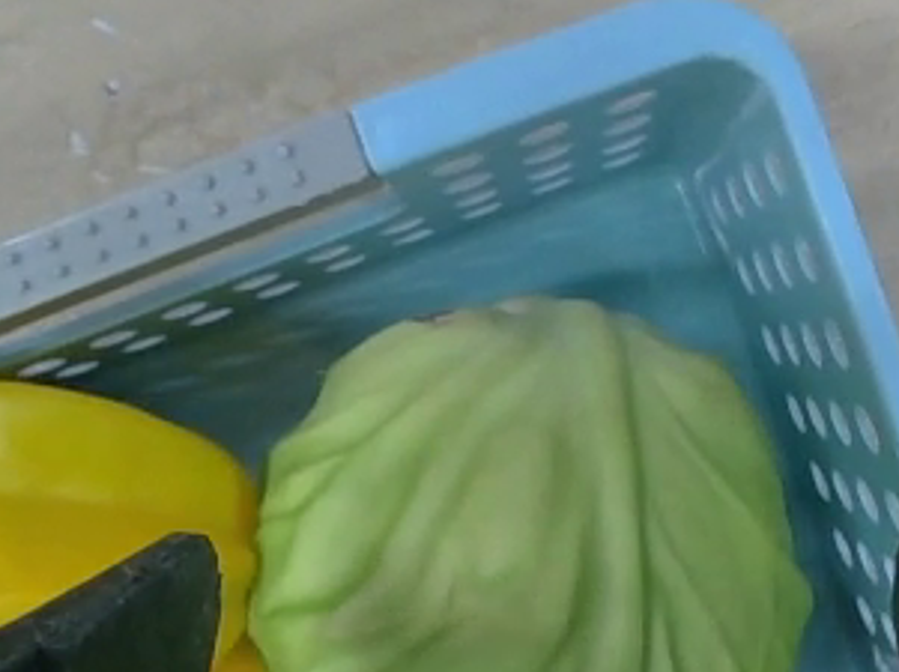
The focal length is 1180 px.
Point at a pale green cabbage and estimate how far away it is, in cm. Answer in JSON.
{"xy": [533, 592], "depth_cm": 16.9}
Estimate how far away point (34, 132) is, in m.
0.25
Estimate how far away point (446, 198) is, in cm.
20.7
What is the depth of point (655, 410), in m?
0.19
